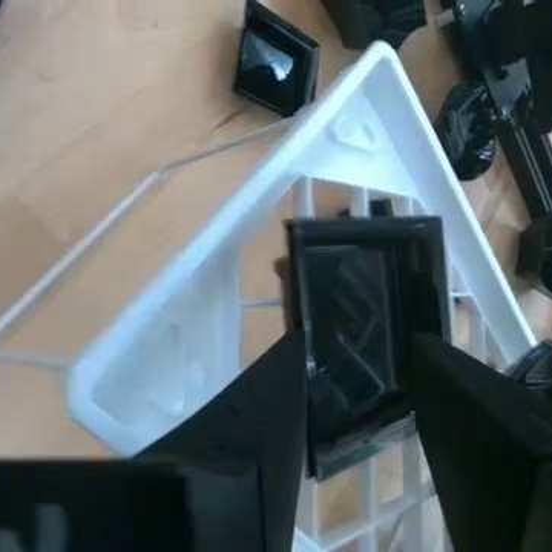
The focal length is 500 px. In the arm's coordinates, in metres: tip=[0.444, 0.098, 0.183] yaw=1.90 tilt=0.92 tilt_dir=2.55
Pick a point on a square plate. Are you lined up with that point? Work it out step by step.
Square plate: pixel (354, 341)
Where the gripper would land if lowered vertically: (56, 351)
Gap right in the picture: about 0.014 m
Gap up in the picture: about 0.005 m
Picture right, in the arm's axes = (cos(yaw), sin(yaw)) = (cos(1.90), sin(1.90)) = (-0.323, 0.946)
Picture up, in the arm's axes = (-sin(yaw), cos(yaw)) = (-0.946, -0.323)
Move = gap right * picture right + gap up * picture up = 0.014 * (-0.323, 0.946) + 0.005 * (-0.946, -0.323) = (-0.009, 0.012) m
Goal = tip + move = (0.444, 0.098) + (-0.009, 0.012) = (0.435, 0.110) m
Distance to move = sqrt((-0.009)^2 + 0.012^2) = 0.015 m
Lined up (within 0.02 m)? 0.015 < 0.02, so yes
